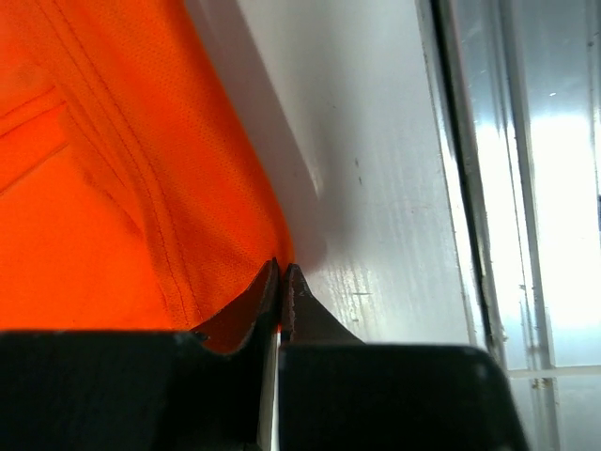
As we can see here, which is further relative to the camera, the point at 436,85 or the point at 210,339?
the point at 436,85

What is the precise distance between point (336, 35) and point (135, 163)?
0.097m

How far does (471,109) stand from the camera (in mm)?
137

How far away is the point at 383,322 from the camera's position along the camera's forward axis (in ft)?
0.574

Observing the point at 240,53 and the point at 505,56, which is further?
the point at 240,53

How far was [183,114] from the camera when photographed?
0.146m

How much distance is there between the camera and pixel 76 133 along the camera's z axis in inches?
6.42

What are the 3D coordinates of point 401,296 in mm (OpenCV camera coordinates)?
(47, 31, 168)

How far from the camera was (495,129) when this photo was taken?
137 millimetres

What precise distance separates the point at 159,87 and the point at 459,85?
0.115 meters

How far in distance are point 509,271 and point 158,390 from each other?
157 millimetres

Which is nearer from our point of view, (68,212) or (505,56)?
(505,56)

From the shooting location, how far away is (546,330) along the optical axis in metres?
0.156

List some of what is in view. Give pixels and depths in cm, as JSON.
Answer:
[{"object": "rail", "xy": [527, 188], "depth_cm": 14.1}]

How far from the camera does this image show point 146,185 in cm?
15.6

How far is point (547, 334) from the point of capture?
15.7 cm

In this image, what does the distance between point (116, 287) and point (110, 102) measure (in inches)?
3.71

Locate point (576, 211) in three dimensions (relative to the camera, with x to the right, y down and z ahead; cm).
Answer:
(10.6, -0.6, 13.9)
